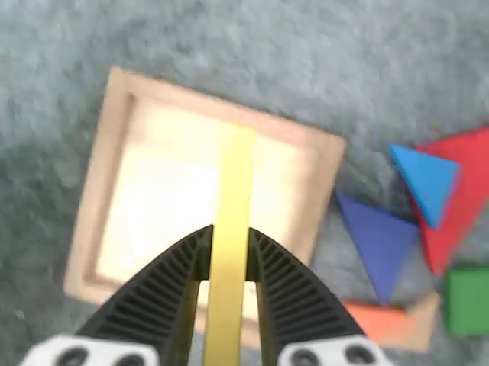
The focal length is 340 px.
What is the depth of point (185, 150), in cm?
18.3
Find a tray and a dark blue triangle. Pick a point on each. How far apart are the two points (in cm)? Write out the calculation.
Tray: pixel (103, 164), depth ≈ 17.8 cm
Dark blue triangle: pixel (378, 235), depth ≈ 18.3 cm
Gap in the image plane ≈ 14.8 cm
Depth gap = 18.3 − 17.8 = 0.5 cm
Distance = √(gap in the image plane² + depth gap²) = √(14.8² + 0.5²) = 14.8 cm
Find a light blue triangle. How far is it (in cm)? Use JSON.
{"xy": [426, 181], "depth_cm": 17.2}
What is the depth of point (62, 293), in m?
0.196
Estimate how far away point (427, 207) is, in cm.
17.3
